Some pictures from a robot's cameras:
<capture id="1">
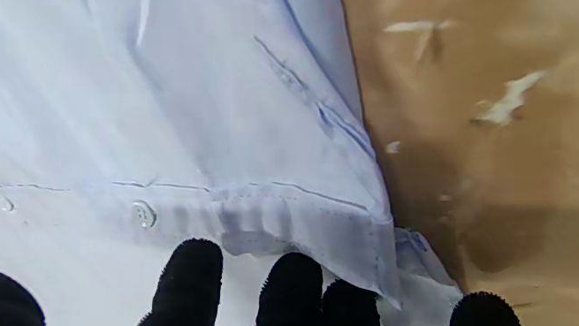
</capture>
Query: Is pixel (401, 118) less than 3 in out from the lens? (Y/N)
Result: N
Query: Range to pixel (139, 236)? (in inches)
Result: approx. 7.0 in
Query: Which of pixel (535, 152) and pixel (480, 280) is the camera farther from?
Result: pixel (480, 280)
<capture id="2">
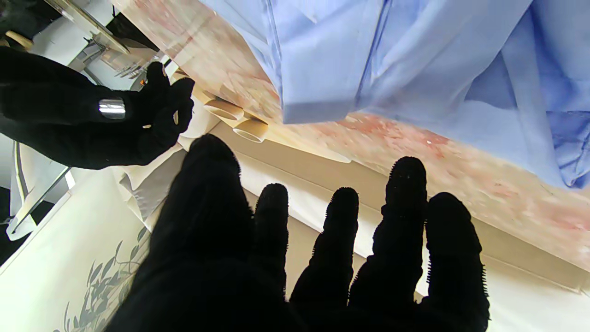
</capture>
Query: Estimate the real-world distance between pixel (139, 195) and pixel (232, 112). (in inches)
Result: approx. 14.2 in
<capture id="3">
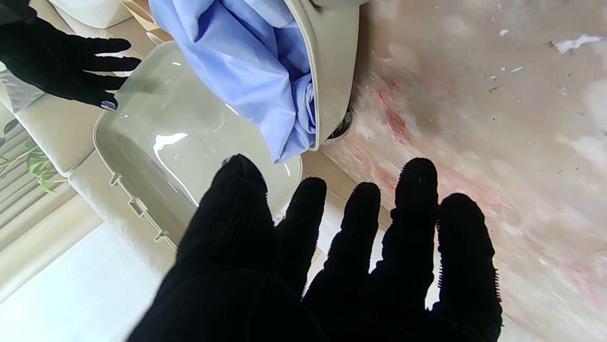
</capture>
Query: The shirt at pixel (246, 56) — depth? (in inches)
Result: approx. 7.1 in
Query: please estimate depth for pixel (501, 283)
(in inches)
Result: approx. 12.2 in
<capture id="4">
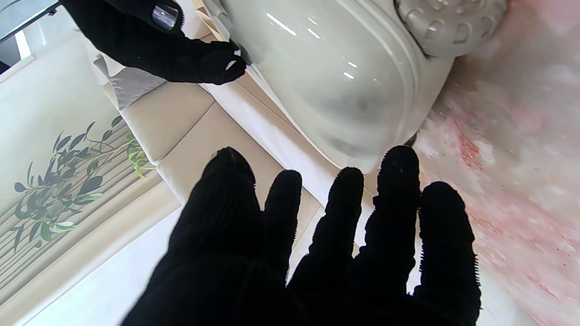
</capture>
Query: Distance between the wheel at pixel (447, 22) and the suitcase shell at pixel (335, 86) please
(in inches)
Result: approx. 2.6 in
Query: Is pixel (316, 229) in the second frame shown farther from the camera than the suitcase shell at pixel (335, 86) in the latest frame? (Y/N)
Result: Y
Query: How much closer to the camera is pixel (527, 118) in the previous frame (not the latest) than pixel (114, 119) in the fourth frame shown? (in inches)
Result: 20.8 in
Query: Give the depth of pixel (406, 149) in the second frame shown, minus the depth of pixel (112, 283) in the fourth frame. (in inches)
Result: -7.8 in
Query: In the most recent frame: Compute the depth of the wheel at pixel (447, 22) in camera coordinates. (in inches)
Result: approx. 4.9 in
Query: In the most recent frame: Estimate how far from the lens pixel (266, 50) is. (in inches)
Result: approx. 7.4 in
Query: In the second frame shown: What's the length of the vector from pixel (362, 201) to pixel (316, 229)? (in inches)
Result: approx. 3.8 in
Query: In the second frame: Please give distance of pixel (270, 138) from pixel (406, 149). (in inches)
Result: approx. 15.3 in
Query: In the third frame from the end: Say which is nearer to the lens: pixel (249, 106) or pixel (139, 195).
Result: pixel (249, 106)
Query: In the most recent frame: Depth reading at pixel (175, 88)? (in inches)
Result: approx. 27.1 in
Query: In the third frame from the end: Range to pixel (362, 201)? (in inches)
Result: approx. 17.6 in
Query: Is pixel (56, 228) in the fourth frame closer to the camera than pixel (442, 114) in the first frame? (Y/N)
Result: N
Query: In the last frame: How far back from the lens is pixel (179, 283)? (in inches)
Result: approx. 2.1 in
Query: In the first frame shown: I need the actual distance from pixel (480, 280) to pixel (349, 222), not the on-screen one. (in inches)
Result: approx. 1.8 in
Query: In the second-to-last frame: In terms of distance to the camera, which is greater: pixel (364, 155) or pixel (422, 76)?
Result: pixel (364, 155)
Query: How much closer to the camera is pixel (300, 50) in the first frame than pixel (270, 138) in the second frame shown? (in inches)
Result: 20.7 in
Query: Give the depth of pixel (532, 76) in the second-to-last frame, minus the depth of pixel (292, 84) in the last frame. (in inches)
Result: -2.6 in
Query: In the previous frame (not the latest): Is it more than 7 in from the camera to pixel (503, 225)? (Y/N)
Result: Y
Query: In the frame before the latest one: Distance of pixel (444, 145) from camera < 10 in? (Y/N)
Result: Y
